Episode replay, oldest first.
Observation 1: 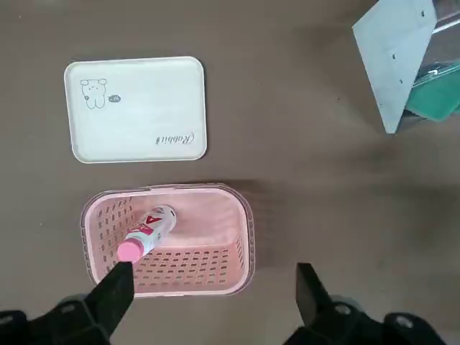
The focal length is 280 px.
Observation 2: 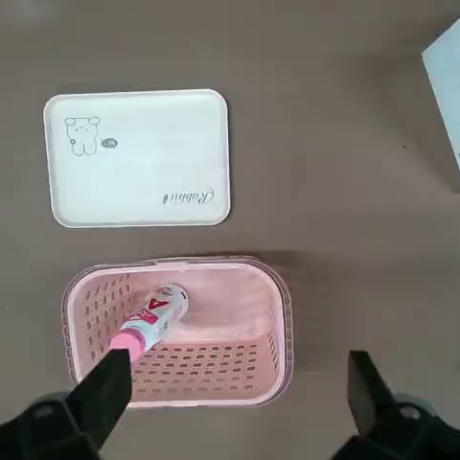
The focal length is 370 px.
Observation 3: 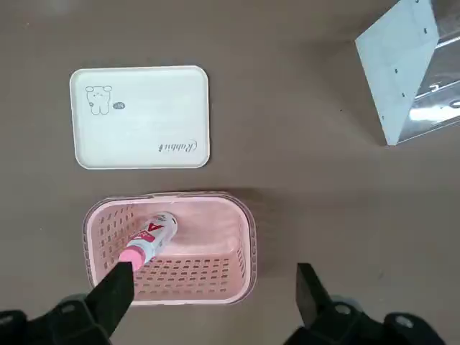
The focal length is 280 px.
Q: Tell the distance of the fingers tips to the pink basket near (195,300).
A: 0.386 m
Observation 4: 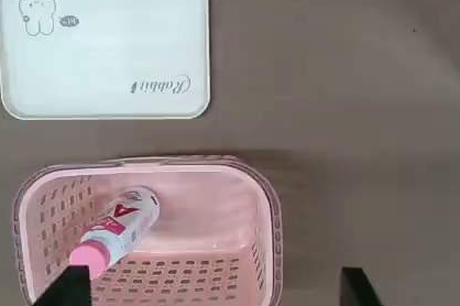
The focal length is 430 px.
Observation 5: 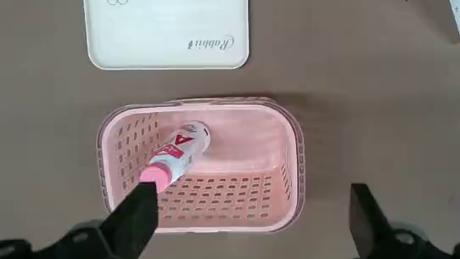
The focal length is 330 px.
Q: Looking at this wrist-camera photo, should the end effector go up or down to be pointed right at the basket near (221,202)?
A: Down
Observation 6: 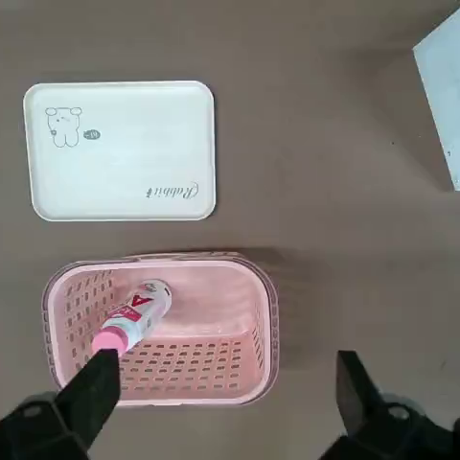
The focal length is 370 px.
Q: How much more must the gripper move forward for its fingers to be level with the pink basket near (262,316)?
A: 0.313 m
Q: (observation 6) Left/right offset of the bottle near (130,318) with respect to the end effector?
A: Left: 0.152 m
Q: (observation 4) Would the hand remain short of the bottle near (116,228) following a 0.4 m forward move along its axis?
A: No
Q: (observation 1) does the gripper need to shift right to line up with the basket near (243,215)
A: Yes
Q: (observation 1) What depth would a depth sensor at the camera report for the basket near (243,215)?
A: 0.463 m
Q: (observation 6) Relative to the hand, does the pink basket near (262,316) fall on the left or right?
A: Right
